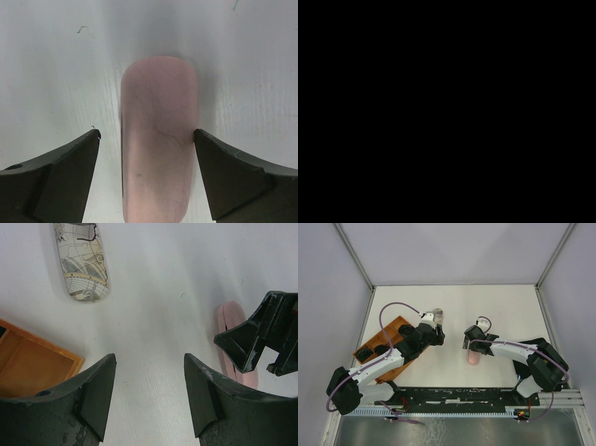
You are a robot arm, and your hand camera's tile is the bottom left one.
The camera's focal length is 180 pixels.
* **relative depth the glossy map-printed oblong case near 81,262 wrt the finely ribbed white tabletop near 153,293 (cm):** -6.0
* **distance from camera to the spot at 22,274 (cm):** 26.2
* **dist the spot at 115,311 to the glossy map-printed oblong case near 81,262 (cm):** 8.4
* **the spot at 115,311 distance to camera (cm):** 28.8
